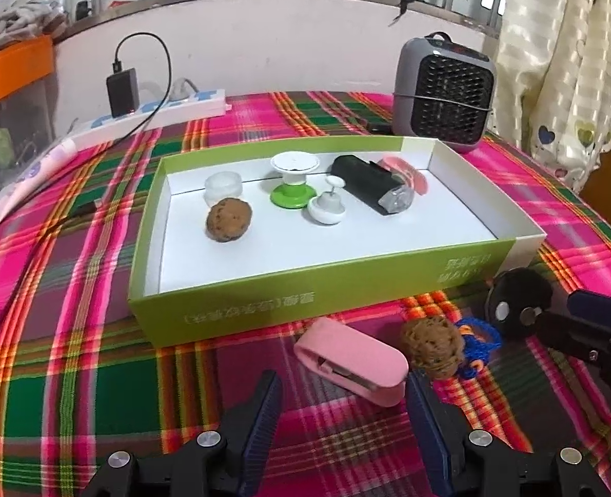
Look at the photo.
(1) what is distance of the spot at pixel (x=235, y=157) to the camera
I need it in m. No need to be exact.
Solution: 0.24 metres
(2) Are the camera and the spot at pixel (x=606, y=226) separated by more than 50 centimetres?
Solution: no
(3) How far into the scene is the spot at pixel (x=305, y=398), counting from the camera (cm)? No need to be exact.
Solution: 12 centimetres
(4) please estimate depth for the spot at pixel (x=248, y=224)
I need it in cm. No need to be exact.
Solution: 19 centimetres
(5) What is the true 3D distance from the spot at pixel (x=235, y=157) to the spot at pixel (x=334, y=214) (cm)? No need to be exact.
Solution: 9 centimetres
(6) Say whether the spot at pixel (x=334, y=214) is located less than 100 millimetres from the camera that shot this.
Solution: no
